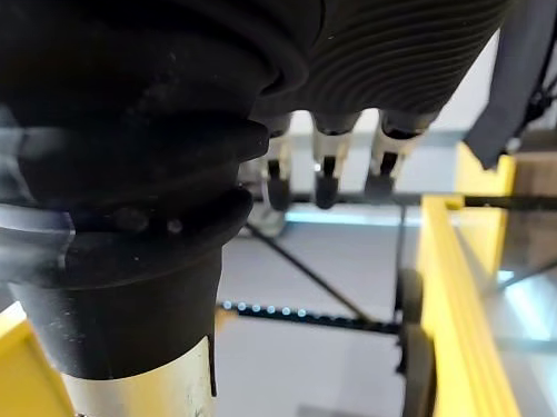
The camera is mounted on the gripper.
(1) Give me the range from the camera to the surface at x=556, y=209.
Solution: The camera sees the surface at x=556, y=209 at a depth of 772 mm.
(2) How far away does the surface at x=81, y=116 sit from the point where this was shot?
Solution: The surface at x=81, y=116 lies at roughly 50 mm from the camera.
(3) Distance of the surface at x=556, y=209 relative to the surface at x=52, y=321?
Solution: The estimated distance from the surface at x=556, y=209 to the surface at x=52, y=321 is 985 mm.
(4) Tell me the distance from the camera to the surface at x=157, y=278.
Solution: From the lens, the surface at x=157, y=278 is about 64 mm away.
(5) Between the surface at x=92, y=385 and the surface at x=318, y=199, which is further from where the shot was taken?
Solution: Between the surface at x=318, y=199 and the surface at x=92, y=385, the one lying at greater depth is the surface at x=318, y=199.
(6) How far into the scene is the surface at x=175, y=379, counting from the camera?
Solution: The depth of the surface at x=175, y=379 is 76 mm.
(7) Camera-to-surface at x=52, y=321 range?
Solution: Measured from the camera, the surface at x=52, y=321 is 65 mm away.
